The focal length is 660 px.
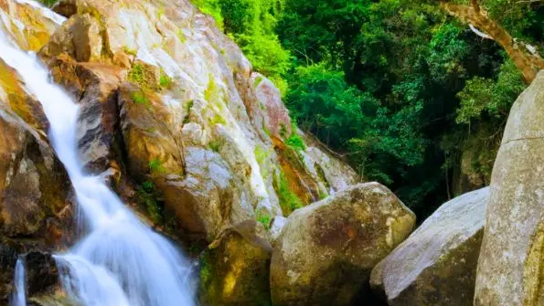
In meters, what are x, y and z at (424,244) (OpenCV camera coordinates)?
(2.16, 1.29, 9.26)

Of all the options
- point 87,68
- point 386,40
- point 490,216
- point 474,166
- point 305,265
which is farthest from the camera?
point 386,40

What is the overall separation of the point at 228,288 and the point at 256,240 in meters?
0.93

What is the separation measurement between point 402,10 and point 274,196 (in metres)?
8.64

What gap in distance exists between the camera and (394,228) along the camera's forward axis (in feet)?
35.2

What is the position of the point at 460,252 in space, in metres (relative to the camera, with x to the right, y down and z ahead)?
(2.42, 1.28, 8.40)

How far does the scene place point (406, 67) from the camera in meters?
27.0

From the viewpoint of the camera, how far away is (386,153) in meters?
27.0

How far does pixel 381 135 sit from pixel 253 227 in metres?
15.9

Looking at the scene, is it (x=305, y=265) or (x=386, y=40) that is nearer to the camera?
(x=305, y=265)

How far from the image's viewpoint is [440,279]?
8502 mm

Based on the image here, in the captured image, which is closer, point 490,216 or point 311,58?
point 490,216

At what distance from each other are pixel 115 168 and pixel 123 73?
12.3 ft

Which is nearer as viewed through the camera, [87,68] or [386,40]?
[87,68]

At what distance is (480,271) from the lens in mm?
7306

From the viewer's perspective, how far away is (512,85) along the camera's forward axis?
1795 centimetres

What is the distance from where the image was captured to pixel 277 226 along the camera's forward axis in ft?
51.7

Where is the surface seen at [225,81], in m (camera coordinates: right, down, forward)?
(-1.45, -2.25, 21.02)

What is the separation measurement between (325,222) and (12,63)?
28.9ft

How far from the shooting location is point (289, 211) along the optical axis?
758 inches

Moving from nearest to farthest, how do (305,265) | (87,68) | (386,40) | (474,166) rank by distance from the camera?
(305,265), (87,68), (474,166), (386,40)

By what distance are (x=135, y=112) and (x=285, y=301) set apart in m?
6.26

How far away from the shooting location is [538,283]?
6425mm
